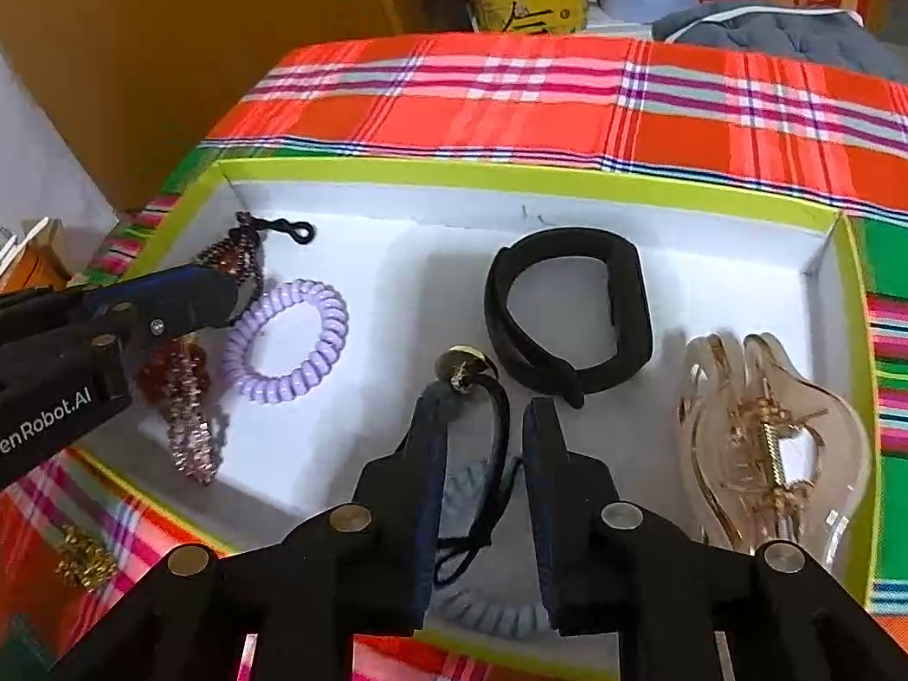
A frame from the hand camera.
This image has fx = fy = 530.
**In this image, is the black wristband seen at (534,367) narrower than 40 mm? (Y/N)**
N

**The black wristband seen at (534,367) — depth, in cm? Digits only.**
15.9

